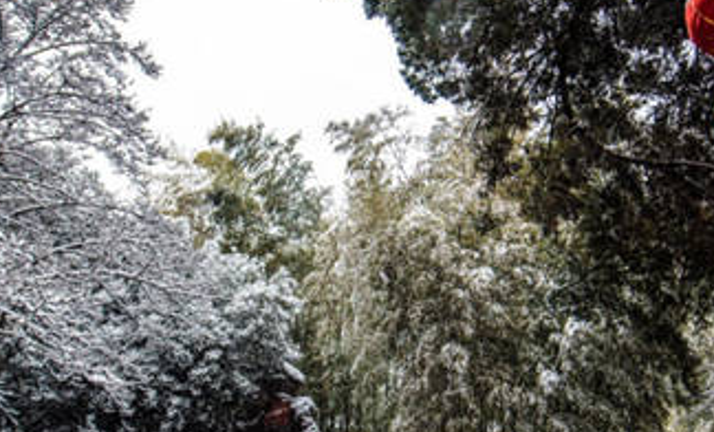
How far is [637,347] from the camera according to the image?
676cm

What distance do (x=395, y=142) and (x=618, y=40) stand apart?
4246 millimetres

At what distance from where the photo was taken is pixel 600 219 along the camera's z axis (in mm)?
5564

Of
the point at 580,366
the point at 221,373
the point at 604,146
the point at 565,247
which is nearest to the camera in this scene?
the point at 604,146

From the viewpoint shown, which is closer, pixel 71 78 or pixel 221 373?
pixel 71 78

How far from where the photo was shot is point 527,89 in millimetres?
5547

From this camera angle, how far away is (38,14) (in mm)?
6429

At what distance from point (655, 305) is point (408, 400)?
12.6 feet

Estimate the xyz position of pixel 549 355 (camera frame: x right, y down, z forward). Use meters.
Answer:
(2.94, 2.12, 8.36)

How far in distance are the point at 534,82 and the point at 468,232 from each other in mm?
3424

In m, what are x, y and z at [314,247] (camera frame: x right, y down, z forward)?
(-0.84, 0.70, 12.13)

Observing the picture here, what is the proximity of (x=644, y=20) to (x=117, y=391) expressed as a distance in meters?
6.98

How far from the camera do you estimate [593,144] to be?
5.38 meters

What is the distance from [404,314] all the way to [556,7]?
4.66 m

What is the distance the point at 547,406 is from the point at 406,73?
5.04m

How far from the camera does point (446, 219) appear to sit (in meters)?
8.61

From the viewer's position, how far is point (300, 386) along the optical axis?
416 inches

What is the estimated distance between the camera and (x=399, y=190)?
8.99m

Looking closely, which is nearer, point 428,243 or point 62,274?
point 62,274

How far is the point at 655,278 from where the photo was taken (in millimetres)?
5481

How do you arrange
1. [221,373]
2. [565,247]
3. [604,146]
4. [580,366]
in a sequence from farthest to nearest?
[221,373] → [580,366] → [565,247] → [604,146]

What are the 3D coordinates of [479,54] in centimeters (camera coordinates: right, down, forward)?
(115, -148, 533)

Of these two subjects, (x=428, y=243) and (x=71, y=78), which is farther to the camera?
(x=428, y=243)
